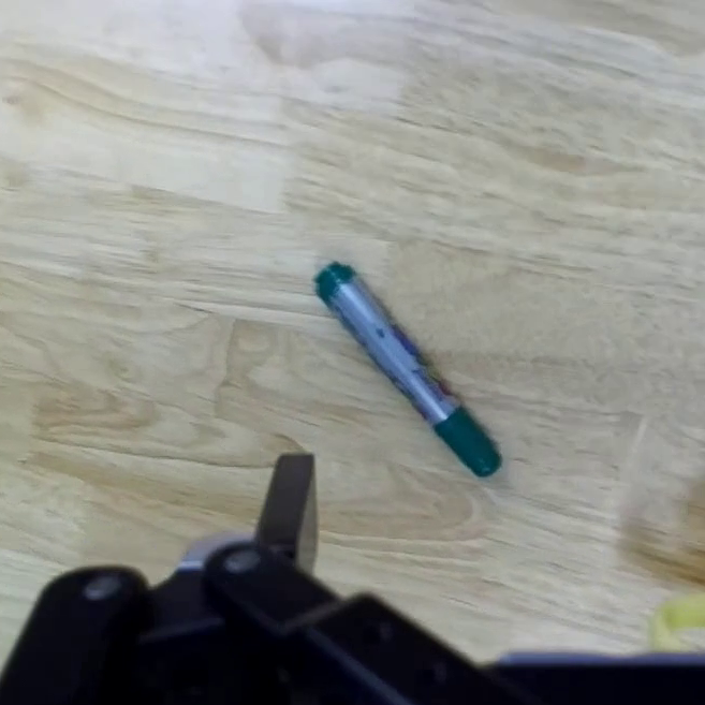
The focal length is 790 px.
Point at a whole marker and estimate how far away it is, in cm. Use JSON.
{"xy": [397, 366], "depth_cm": 34.6}
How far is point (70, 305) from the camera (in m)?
0.39
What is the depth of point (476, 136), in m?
0.34
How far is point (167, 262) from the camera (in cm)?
37.5
